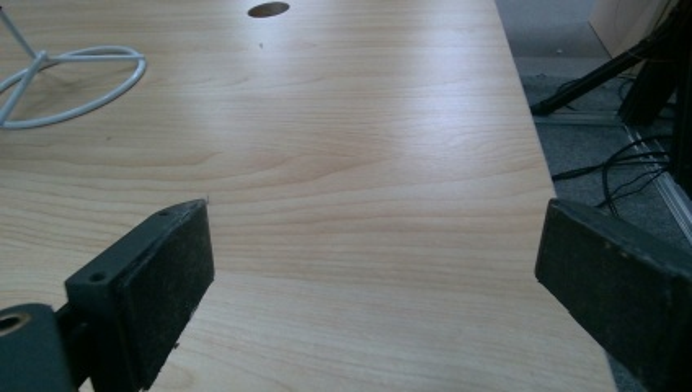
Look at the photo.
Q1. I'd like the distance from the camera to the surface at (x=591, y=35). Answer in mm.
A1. 1711 mm.

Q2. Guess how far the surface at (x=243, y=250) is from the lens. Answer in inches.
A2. 7 in.

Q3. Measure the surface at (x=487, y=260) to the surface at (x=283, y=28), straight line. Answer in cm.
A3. I get 32 cm.

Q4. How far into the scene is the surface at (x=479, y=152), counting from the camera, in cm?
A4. I'd estimate 21 cm.

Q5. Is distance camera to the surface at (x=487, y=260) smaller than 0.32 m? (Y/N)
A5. Y

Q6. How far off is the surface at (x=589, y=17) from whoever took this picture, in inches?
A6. Roughly 72 in.

